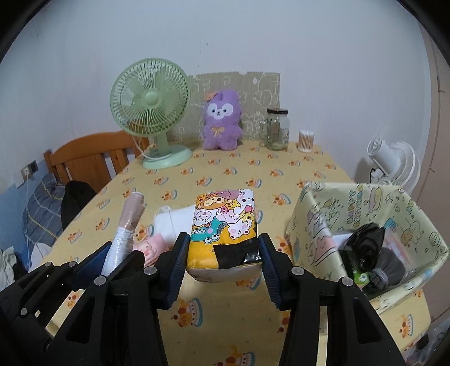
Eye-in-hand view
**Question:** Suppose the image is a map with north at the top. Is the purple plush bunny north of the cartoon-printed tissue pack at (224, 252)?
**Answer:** yes

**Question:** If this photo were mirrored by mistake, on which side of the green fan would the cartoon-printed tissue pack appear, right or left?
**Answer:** left

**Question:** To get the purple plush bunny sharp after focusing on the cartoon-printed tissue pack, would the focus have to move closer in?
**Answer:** no

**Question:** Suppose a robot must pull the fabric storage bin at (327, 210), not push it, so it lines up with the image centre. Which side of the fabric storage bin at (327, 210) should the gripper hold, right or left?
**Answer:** left

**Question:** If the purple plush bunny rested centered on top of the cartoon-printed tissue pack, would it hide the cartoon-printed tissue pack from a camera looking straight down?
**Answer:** yes

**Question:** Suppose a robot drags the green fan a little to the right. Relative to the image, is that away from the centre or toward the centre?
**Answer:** toward the centre

